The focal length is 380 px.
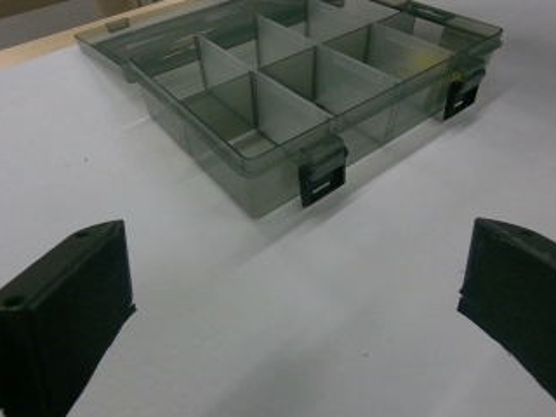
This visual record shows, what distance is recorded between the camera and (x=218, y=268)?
17.3cm

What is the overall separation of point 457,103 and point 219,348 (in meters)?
0.199

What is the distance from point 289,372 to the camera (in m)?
0.142

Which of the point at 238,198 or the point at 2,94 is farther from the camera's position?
the point at 2,94

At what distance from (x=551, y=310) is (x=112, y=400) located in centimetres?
13.9

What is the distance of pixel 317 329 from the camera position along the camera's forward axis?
15.3cm

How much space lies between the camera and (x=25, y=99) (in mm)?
275

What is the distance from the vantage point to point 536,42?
0.324m

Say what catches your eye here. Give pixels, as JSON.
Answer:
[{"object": "box", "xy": [308, 96]}]

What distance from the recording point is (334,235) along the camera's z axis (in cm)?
18.6

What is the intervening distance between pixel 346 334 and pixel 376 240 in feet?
0.167

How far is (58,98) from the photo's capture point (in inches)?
10.84

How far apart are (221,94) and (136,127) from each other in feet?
0.250

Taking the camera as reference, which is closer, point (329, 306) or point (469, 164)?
point (329, 306)

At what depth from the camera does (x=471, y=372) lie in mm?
141

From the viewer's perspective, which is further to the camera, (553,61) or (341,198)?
(553,61)

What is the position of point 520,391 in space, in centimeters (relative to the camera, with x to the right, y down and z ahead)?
(8.7, 6.6, 13.7)

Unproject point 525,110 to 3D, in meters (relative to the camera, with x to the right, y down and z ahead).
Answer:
(0.166, -0.066, 0.256)
